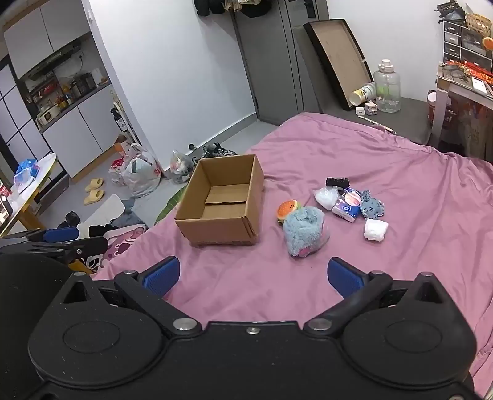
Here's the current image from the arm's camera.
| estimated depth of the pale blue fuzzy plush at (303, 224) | 42.4 cm |
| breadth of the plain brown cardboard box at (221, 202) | 18.5 cm |
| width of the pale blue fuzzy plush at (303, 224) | 7.2 cm |
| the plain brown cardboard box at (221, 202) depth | 60.6 cm |
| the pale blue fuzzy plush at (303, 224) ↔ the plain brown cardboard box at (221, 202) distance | 25.8 cm |
